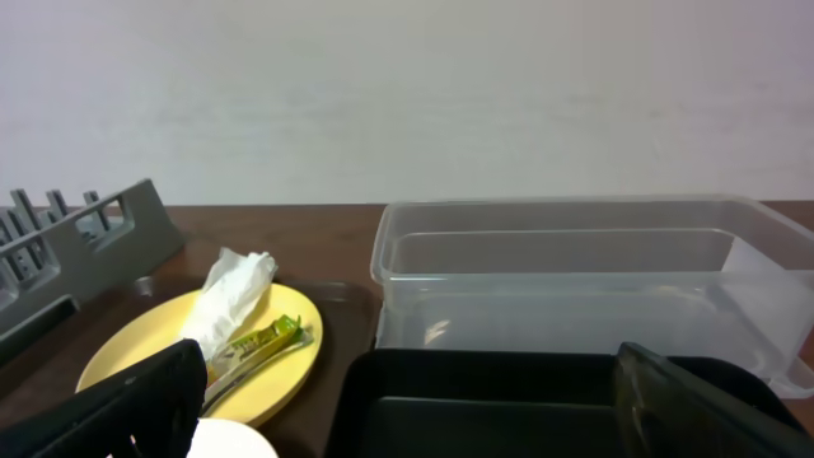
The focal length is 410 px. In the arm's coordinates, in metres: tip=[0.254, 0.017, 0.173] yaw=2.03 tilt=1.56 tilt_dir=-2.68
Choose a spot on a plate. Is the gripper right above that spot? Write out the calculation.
Plate: at (281, 363)
Going straight down, the gripper lands: below the image
Error right in the image ≈ -0.117 m
Error up in the image ≈ 0.188 m
Image right, in the arm's axes = (cos(yaw), sin(yaw)) = (cos(2.03), sin(2.03)) = (-0.443, 0.896)
Image up, in the arm's axes = (-sin(yaw), cos(yaw)) = (-0.896, -0.443)
Move = error right * image right + error up * image up = -0.117 * (-0.443, 0.896) + 0.188 * (-0.896, -0.443) = (-0.117, -0.188) m
Target = tip + move = (0.254, 0.017) + (-0.117, -0.188) = (0.137, -0.171) m
Length of the move = sqrt((-0.117)^2 + (-0.188)^2) = 0.221 m
Lined up (within 0.02 m)? 0.221 >= 0.02, so no
